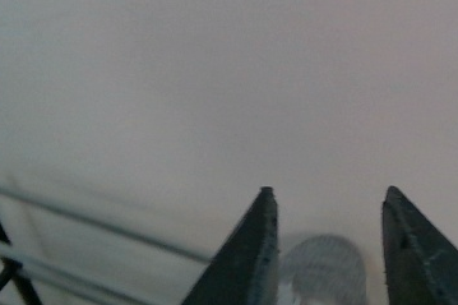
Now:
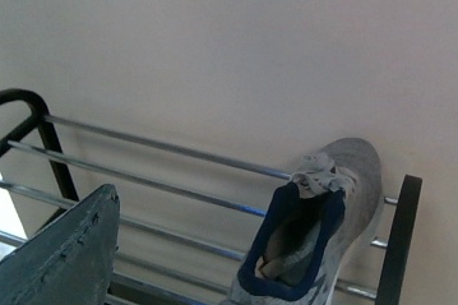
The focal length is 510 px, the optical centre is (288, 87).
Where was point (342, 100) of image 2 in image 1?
[320, 187]
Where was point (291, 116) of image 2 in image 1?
hidden
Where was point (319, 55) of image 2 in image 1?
[290, 134]
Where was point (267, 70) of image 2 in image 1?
[227, 147]
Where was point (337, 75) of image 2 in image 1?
[313, 159]
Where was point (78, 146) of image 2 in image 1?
[19, 206]
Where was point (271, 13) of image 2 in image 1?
[229, 82]
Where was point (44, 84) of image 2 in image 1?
out of view
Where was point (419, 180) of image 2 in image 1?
out of view
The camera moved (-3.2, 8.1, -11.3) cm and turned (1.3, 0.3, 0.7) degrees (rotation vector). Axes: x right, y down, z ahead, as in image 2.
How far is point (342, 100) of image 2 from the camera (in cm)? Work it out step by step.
Same point in image 1: (320, 187)
Lens distortion: small
Corrected for the turn = (320, 187) rotated by (-1.3, -0.3, -0.7) degrees = (319, 199)
Shift in y = 199 - 100 = 99 px
Pixels from centre = 199 - 87 = 112 px
Depth = (focal length * move down - pixels from centre * move ahead) / shift = (510 * 8.1 - 112 * (-11.3)) / 99 = (4131 - (-1265.6)) / 99 = 5396.6 / 99 = 54.5 cm
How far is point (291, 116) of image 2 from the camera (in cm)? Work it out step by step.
Same point in image 1: hidden, so can't triangulate
Estimated depth: about 58.1 cm
